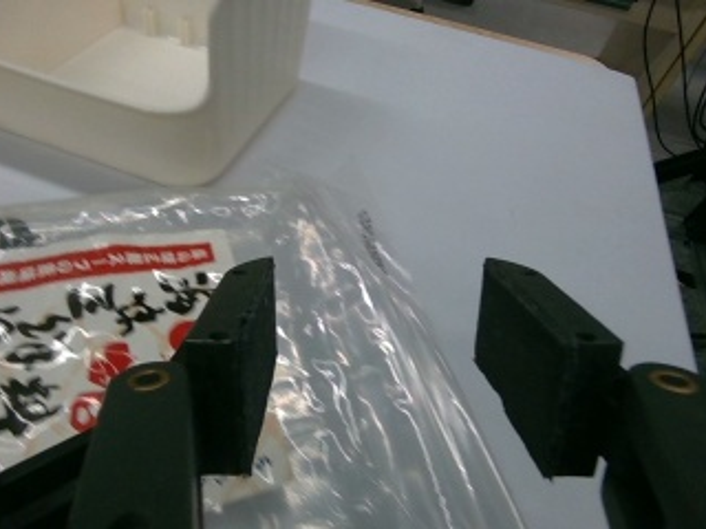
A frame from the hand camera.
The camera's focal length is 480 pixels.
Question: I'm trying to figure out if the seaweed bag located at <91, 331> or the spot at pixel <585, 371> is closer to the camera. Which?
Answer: spot at pixel <585, 371>

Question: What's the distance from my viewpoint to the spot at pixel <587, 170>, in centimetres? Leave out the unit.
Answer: 28.5

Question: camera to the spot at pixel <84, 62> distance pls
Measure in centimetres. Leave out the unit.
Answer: 28.0

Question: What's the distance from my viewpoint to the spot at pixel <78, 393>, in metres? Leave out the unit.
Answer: 0.135

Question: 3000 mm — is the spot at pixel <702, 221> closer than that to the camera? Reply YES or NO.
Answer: YES.

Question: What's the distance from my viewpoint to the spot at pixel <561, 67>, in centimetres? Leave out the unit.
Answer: 36.6

